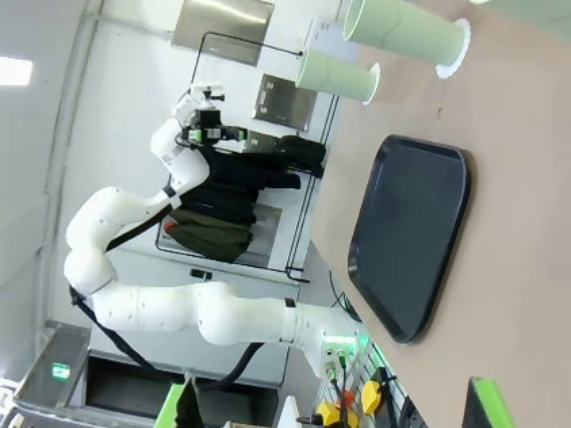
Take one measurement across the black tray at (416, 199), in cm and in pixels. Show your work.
Actual size ≈ 26.6 cm
Edges: (381, 320), (432, 143)
Size in pixels = √((432 - 381)² + (320 - 143)²) = 184 px
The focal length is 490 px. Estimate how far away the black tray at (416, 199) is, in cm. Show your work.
Depth = focal length · actual size / size in pixels = 490 · 26.6 / 184 = 70.8 cm
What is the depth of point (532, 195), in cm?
44.5
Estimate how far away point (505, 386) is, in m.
0.43
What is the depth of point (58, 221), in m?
4.24
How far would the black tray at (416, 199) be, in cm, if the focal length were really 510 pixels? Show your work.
Depth = focal length · actual size / size in pixels = 510 · 26.6 / 184 = 73.7 cm
